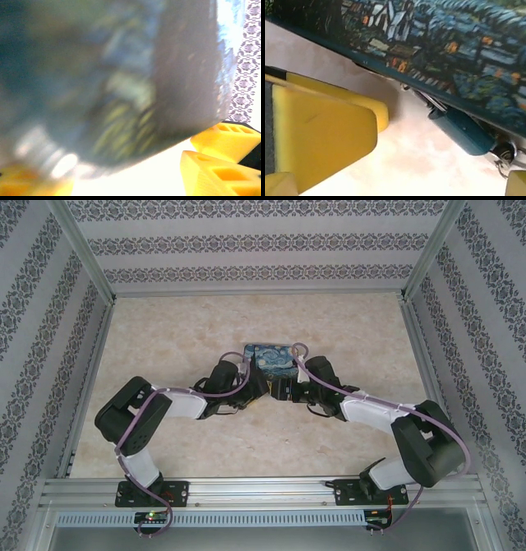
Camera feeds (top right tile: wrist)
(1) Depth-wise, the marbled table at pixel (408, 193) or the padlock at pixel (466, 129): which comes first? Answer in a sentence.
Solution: Out of the marbled table at pixel (408, 193) and the padlock at pixel (466, 129), closest to the camera is the padlock.
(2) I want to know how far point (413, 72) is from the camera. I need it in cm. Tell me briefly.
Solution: The depth of point (413, 72) is 9.5 cm.
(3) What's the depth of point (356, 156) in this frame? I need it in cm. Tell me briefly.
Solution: Measured from the camera, point (356, 156) is 11.2 cm away.
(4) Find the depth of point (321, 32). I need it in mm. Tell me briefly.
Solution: The z-distance from the camera to point (321, 32) is 122 mm.
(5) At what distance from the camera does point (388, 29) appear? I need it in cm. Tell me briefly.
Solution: Point (388, 29) is at a depth of 10.2 cm.
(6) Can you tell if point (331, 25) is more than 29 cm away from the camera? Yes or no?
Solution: no
